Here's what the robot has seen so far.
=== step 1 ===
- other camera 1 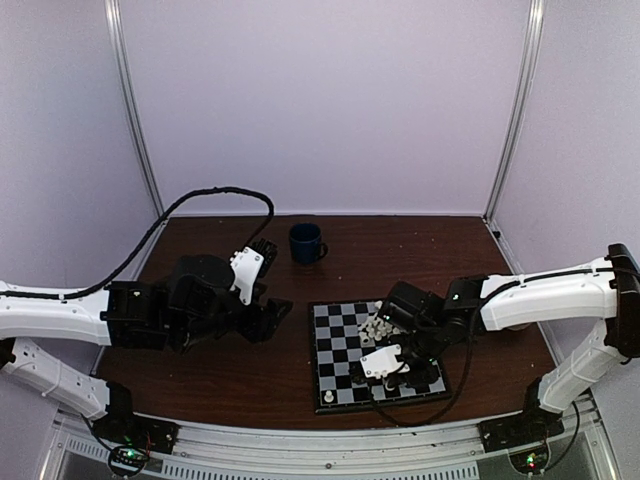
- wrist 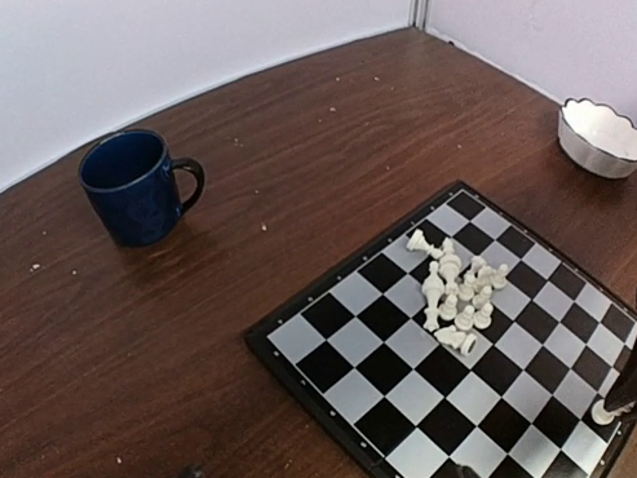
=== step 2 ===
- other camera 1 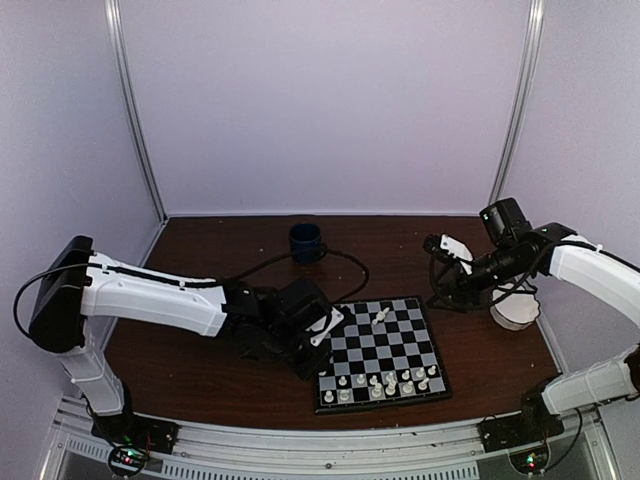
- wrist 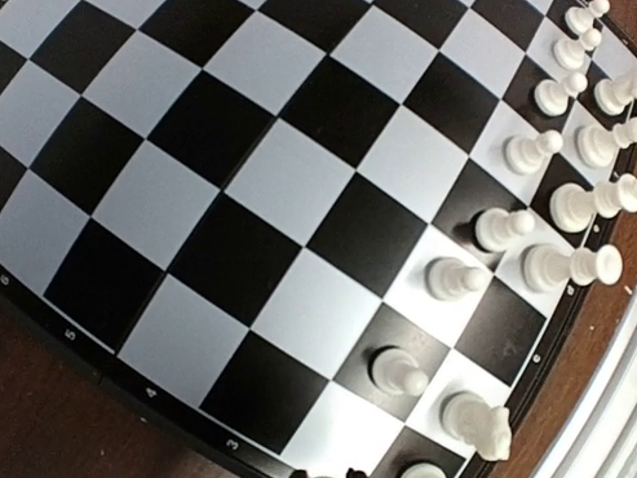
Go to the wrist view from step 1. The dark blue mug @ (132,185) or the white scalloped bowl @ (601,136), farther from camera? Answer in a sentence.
My answer is the white scalloped bowl.
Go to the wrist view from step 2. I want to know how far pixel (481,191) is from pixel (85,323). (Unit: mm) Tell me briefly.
Looks like 146 millimeters.
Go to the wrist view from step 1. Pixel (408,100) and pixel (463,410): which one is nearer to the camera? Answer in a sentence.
That would be pixel (463,410).
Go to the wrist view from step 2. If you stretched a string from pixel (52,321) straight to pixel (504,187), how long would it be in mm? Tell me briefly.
~169 millimeters
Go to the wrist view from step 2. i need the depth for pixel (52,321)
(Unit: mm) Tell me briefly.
Somewhere near 125 millimeters.
